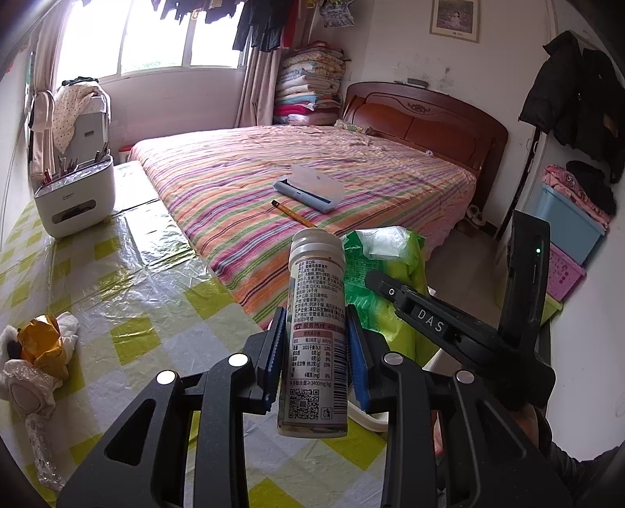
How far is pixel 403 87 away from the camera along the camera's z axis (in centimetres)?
180.7

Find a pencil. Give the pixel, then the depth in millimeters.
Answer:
(293, 213), 453 millimeters

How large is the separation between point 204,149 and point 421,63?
85.32 inches

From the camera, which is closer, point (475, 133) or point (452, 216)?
point (452, 216)

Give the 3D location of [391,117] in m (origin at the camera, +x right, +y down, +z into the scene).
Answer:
(0.759, -1.312, 1.971)

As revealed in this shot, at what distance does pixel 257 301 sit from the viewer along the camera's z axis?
0.320 metres

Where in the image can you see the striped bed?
(352,172)

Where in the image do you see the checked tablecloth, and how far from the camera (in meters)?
[148, 297], 0.253 meters

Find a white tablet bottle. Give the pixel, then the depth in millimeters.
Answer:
[317, 332], 96 millimeters

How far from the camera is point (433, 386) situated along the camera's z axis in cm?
6.6

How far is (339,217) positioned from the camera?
48.0 centimetres

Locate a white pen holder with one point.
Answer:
(76,203)

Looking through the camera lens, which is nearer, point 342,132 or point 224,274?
point 224,274

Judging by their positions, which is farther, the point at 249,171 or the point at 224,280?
the point at 249,171

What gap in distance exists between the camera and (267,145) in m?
0.991

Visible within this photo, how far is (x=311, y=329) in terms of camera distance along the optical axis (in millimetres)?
97

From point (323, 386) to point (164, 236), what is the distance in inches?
15.38

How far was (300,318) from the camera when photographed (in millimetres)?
101

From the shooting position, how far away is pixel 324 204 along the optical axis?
47.5cm

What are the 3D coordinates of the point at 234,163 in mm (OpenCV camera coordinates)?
(-250, -289, 705)

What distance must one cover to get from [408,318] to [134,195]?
0.644m

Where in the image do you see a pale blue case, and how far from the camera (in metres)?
(312, 188), 0.523 metres

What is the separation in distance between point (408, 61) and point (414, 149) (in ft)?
3.259
